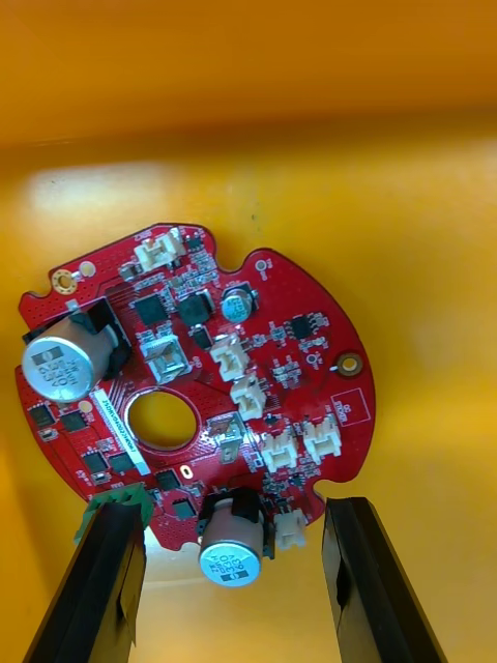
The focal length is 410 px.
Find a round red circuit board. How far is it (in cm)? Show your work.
Position in the image: (198, 393)
Opposite edges: (95, 251), (304, 531)
Size in the image = sqrt((304 - 95)^2 + (531 - 251)^2) = 349 px
Real size: about 9.1 cm
Distance = focal length * real size / size in the image = 410 * 9.1 / 349 = 10.7 cm
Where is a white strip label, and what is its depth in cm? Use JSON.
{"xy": [120, 431], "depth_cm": 10.8}
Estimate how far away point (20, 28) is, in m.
0.090
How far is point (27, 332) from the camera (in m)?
0.107
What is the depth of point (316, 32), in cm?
9.2
